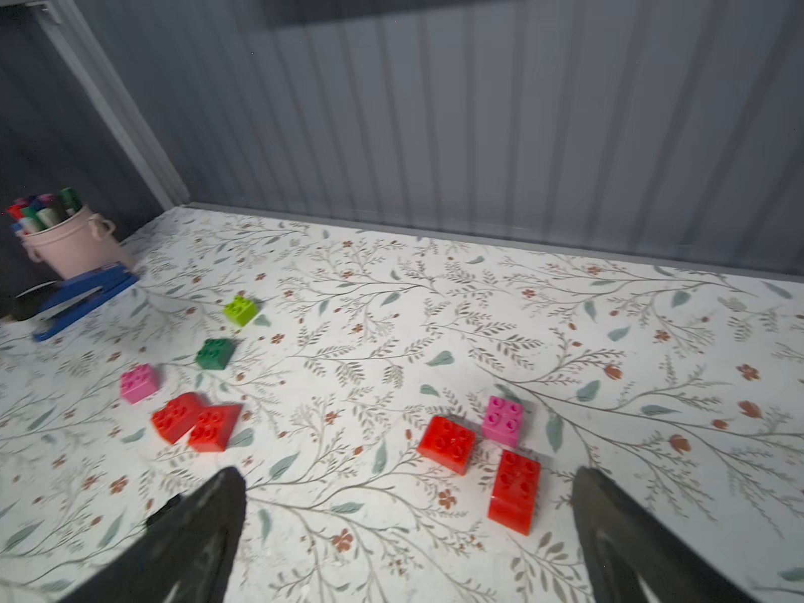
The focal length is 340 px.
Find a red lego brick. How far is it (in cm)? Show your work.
Pixel: (445, 446)
Endpoints: (425, 433), (470, 455)
Size in the image = sqrt((470 - 425)^2 + (455 - 433)^2) = 50 px
Actual size ≈ 4.4 cm
Distance = focal length * actual size / size in the image = 340 * 4.4 / 50 = 29.9 cm
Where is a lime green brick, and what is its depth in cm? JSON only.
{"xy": [241, 310], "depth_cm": 46.7}
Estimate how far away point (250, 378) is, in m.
0.408
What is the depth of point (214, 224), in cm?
68.5
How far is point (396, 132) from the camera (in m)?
0.495
